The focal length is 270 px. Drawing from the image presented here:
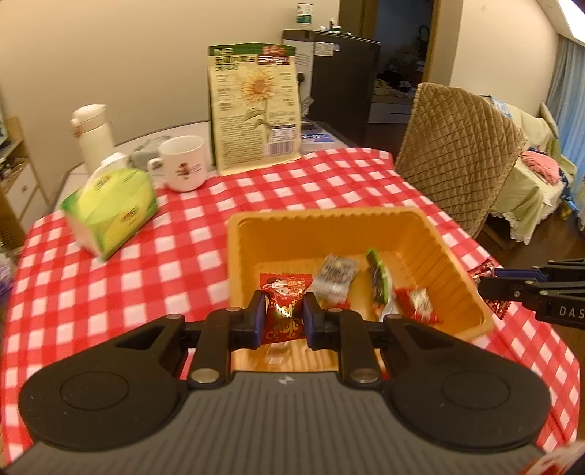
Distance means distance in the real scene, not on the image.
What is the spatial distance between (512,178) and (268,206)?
1777 millimetres

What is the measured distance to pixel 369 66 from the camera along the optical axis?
89.1cm

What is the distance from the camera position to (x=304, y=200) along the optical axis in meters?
0.47

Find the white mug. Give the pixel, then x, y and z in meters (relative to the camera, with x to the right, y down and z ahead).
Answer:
(181, 166), at (-0.177, -0.109, 0.432)

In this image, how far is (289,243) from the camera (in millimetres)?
352

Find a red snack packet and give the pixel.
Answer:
(283, 311)

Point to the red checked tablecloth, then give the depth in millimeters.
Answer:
(146, 270), 334 millimeters

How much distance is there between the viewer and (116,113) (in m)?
0.91

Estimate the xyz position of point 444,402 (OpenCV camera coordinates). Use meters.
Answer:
(0.035, 0.038, 0.044)

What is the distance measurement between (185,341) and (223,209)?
1.191 ft

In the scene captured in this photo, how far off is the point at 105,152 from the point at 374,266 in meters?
0.47

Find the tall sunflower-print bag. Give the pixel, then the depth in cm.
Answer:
(253,106), 50.1 cm

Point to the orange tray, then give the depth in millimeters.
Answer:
[450, 258], 297 millimeters

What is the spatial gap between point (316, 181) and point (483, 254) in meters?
0.35

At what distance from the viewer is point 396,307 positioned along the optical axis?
0.30 metres

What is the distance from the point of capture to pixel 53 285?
29.0 centimetres

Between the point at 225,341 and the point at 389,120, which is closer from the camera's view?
the point at 225,341

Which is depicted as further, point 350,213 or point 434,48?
point 434,48

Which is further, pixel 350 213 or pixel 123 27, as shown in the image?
pixel 123 27

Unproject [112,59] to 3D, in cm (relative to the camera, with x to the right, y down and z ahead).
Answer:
(-68.3, -67.8, 75.2)

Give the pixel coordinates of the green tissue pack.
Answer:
(109,208)

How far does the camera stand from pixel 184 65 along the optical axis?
2.996ft

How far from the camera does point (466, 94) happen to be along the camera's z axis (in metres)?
0.66
